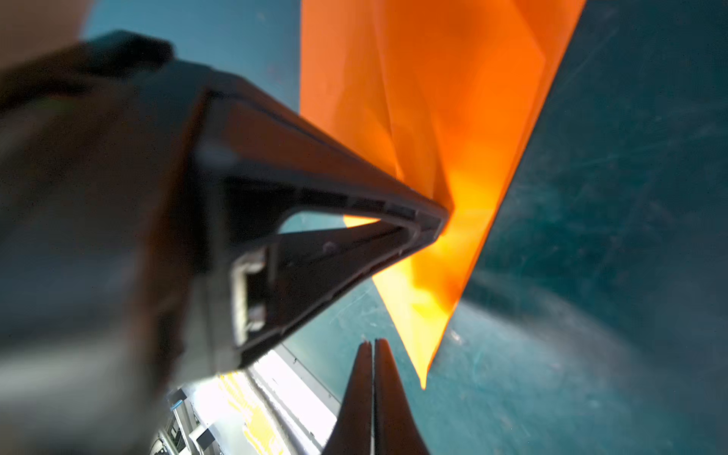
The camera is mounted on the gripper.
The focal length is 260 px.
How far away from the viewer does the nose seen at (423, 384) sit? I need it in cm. around 13.3cm
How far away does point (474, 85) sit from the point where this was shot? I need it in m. around 0.079m
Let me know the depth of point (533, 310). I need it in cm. around 9.1cm
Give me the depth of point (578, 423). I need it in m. around 0.095m
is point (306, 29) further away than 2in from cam yes
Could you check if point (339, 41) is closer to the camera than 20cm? yes
